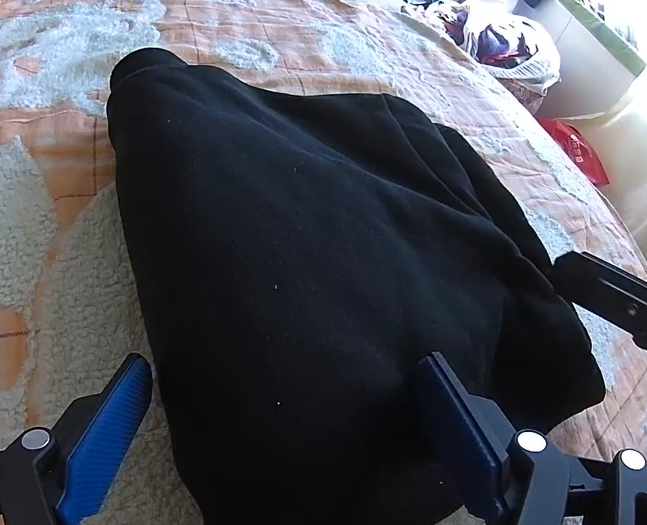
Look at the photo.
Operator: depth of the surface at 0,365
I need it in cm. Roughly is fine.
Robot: About 12 centimeters
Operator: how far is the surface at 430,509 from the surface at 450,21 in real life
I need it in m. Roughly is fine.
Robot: About 1.57 meters
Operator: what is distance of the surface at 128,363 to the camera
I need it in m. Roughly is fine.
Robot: About 0.10 meters
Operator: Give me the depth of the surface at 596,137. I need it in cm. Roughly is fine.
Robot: About 124 centimeters
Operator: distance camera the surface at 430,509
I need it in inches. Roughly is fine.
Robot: About 4 inches
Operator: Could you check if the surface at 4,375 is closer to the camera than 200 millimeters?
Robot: Yes
